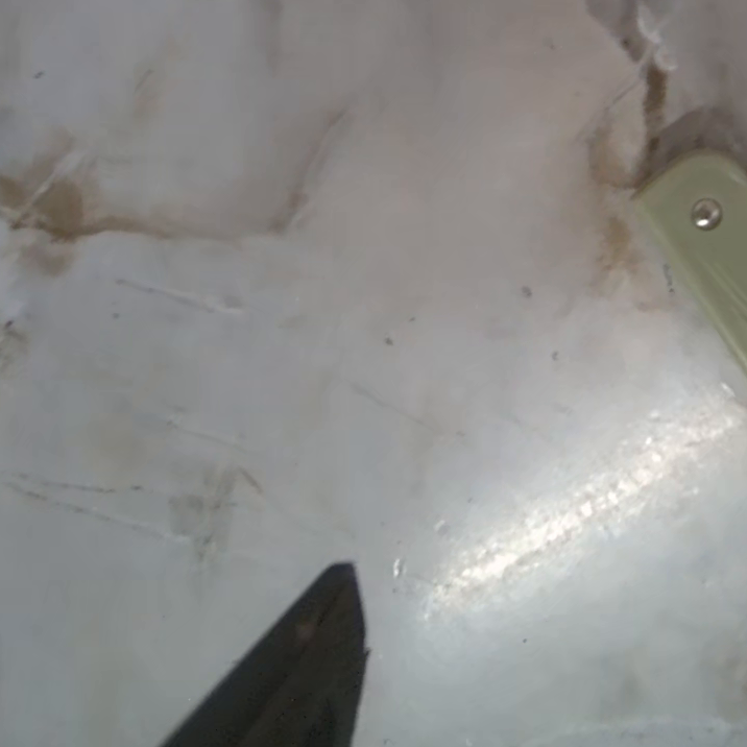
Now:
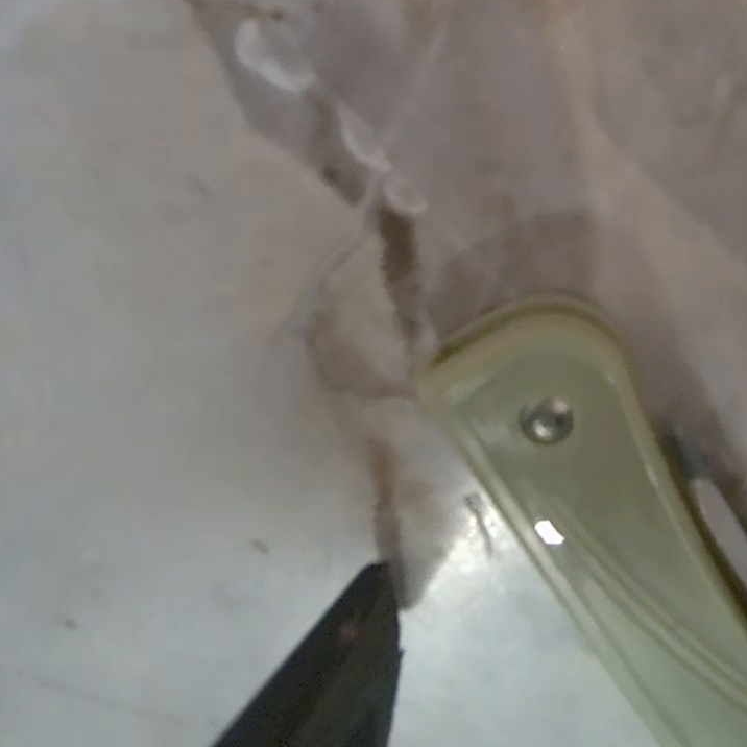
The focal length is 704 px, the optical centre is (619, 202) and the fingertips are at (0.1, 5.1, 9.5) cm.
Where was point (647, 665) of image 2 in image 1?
out of view
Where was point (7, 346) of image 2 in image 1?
[411, 136]
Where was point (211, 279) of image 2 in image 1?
[542, 101]
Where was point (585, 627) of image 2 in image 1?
[737, 353]
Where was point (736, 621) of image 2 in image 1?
out of view
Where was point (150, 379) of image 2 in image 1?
[489, 165]
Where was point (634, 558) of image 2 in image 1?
out of view
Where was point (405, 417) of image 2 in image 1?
[636, 205]
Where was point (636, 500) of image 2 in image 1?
out of view
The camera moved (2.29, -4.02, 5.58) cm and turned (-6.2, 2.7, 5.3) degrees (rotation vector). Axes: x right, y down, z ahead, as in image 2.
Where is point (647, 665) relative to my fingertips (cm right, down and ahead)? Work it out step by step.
In image 1: out of view, so can't triangulate
Depth ≈ 8.8 cm
Right of the camera ≈ 0.4 cm
Down from the camera ≈ 5.4 cm
Offset = (right, down, depth) - fingertips = (0.4, 5.4, 8.8) - (0.1, 5.1, 9.5) = (0.3, 0.3, -0.7) cm
Between the fingers? yes
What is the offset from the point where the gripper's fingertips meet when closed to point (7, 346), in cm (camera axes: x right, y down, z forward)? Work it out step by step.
In image 1: (411, 136)
Lens distortion: small
Corrected for the turn = (411, 136) rotated by (6.2, -2.7, -5.3) degrees = (362, 78)
Disparity in x = 362 - 7 = 355 px
Pixels from centre = 362 - 619 = -257 px
Depth = (focal length * move right - pixels from centre * move ahead) / disparity = (704 * 2.29 - (-257) * 5.58) / 355 = (1612.16 - (-1434.06)) / 355 = 3046.22 / 355 = 8.6 cm
Right of the camera ≈ -7.5 cm
Down from the camera ≈ 1.6 cm
Offset = (right, down, depth) - fingertips = (-7.5, 1.6, 8.6) - (0.1, 5.1, 9.5) = (-7.6, -3.5, -0.9) cm
Between the fingers? no
